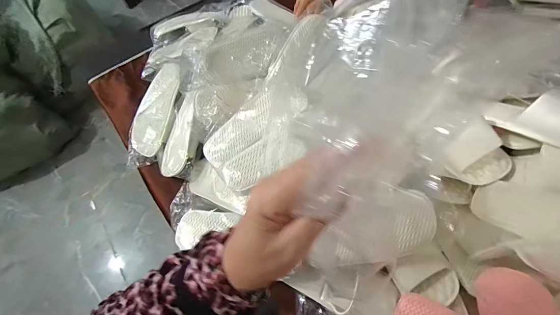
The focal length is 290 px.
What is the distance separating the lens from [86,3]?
1.575m

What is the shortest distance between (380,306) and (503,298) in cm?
18.6

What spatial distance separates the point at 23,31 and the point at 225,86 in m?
1.067

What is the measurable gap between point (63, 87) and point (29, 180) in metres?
0.645

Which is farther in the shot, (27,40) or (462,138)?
(27,40)

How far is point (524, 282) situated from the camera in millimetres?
440

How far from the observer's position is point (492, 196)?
0.527 meters

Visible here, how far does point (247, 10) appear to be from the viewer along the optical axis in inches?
35.10

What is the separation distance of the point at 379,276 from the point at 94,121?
5.639 feet

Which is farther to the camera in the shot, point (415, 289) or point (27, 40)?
point (27, 40)

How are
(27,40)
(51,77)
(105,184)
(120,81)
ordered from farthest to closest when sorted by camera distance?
1. (105,184)
2. (51,77)
3. (27,40)
4. (120,81)

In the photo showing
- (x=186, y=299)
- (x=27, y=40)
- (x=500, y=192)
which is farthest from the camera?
(x=27, y=40)

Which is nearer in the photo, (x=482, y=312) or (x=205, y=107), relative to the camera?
(x=482, y=312)

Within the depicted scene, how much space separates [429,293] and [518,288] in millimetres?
124

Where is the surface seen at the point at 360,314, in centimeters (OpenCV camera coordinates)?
(14.1, 27.4, 51.4)

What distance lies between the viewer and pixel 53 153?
5.364ft

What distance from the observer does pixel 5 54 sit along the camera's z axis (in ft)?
3.727

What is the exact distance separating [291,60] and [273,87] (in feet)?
0.227

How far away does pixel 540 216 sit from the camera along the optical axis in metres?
0.459

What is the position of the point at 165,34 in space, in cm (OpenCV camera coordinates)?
(-33.6, -36.0, 85.9)

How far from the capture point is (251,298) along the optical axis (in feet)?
0.776

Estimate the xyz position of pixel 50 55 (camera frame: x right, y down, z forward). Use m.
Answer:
(-1.013, -0.451, 1.295)

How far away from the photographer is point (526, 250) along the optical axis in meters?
0.381
